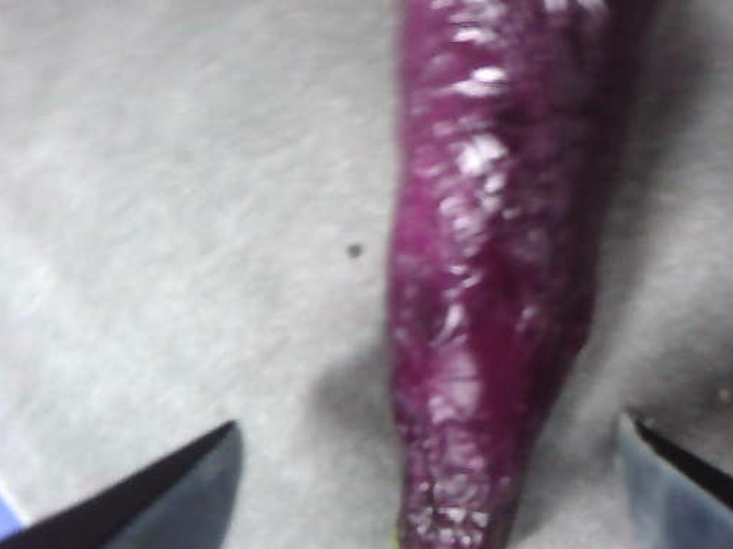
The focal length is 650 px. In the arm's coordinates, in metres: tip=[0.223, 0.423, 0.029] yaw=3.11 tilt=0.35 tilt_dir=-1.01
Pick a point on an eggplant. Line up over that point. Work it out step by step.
Eggplant: pixel (517, 52)
Going straight down, the gripper lands at: (442, 467)
Error right in the picture: about 0.014 m
Error up in the picture: about 0.067 m
Picture right, in the arm's axes = (cos(yaw), sin(yaw)) = (cos(3.11), sin(3.11)) = (-1.000, 0.032)
Picture up, in the arm's axes = (-sin(yaw), cos(yaw)) = (-0.032, -1.000)
Move = error right * picture right + error up * picture up = 0.014 * (-1.000, 0.032) + 0.067 * (-0.032, -1.000) = (-0.016, -0.067) m
Goal = tip + move = (0.223, 0.423) + (-0.016, -0.067) = (0.207, 0.356) m
Distance to move = sqrt((-0.016)^2 + (-0.067)^2) = 0.069 m
Lined up before moving (within 0.02 m)? 0.069 >= 0.02, so no
